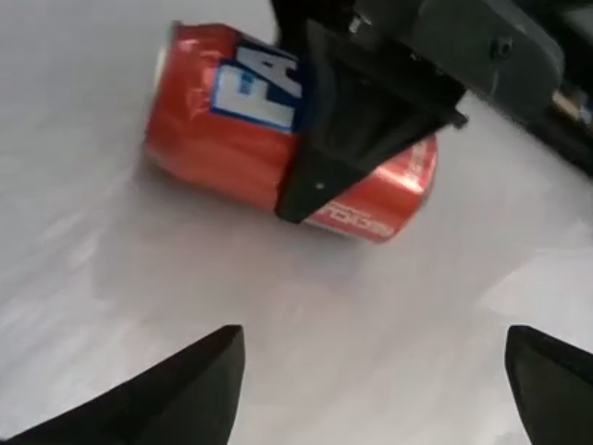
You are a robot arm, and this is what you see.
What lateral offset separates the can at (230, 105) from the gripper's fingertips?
4.5 cm to the left.
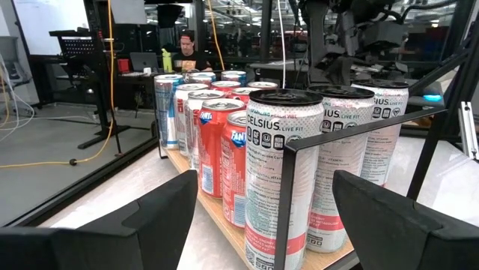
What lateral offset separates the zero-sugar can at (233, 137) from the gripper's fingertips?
1.8 cm to the left.
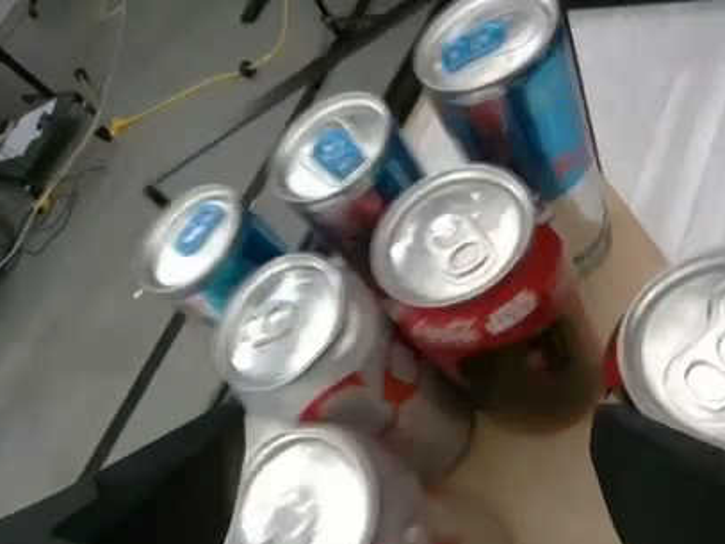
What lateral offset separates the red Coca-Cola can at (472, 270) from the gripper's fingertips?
2.3 cm to the right.
